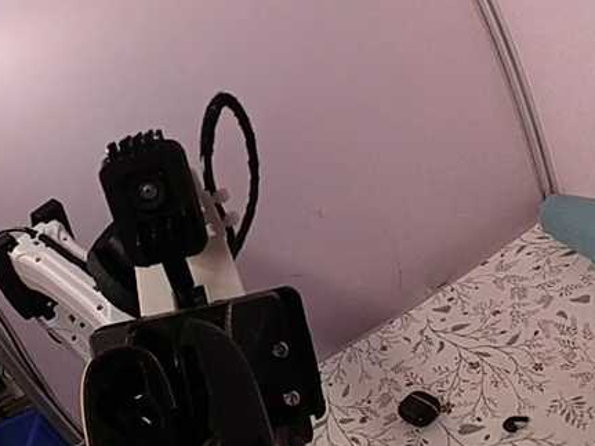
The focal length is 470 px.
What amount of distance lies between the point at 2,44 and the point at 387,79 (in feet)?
2.015

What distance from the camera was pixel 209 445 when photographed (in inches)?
3.36

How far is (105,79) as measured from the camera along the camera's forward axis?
0.636 meters

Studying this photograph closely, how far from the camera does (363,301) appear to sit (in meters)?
0.828

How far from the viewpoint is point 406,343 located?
0.700 meters

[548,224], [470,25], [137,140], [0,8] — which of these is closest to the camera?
[137,140]

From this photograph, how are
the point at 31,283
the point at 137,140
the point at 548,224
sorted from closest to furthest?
the point at 137,140, the point at 31,283, the point at 548,224

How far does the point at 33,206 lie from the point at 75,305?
1.210ft

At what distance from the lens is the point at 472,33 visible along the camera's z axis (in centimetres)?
75.7

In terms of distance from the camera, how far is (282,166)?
2.407 ft

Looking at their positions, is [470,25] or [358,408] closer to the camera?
[358,408]

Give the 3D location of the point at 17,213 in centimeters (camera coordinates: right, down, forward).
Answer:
(-43.7, -1.4, 64.8)

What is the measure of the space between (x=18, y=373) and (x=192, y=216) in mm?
710

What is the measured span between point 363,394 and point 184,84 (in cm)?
52.1

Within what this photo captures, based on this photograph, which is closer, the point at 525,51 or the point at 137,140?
the point at 137,140

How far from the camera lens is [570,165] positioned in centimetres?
77.0

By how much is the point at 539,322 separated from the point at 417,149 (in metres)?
0.349

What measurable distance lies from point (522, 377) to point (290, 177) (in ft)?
1.477

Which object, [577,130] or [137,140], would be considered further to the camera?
[577,130]

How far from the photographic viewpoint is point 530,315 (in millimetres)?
613

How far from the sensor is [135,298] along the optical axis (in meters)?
0.271

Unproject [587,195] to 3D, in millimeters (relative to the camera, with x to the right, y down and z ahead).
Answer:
(539, -48, 764)

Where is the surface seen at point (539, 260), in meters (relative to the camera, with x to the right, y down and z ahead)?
(0.398, 0.061, 0.708)
